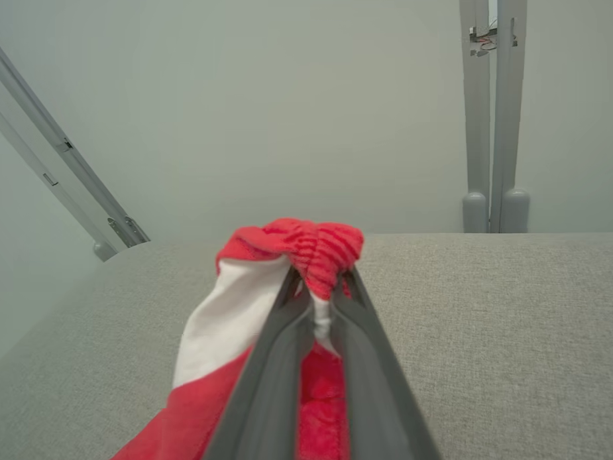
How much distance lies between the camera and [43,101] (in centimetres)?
80.8

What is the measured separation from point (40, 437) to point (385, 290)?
0.347 m

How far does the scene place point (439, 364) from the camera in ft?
0.753

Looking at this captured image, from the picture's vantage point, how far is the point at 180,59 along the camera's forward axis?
61.1cm

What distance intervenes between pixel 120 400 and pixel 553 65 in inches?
25.11

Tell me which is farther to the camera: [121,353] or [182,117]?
[182,117]

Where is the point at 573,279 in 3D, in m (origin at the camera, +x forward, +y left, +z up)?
(0.255, -0.214, -0.040)

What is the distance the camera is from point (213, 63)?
1.947 ft

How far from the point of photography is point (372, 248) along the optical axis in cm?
36.6

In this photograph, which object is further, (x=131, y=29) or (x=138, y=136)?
(x=138, y=136)

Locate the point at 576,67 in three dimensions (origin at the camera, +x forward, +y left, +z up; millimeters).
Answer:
(415, -356, 214)

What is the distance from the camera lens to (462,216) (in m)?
0.612

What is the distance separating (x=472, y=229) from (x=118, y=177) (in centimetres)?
89.3

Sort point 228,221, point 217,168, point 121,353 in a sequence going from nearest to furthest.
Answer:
point 121,353 → point 217,168 → point 228,221

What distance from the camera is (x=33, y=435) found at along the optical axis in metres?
0.296

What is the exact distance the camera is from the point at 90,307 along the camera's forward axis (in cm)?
44.4

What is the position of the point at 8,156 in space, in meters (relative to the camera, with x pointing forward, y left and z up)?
(0.724, 0.675, 0.166)

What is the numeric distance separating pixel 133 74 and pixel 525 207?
78.8cm

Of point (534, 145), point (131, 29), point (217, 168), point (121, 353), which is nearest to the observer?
point (121, 353)

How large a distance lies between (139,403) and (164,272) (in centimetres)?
19.8

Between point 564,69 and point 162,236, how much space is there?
1.013m

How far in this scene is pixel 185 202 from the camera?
34.34 inches

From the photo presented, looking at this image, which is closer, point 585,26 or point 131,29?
point 585,26
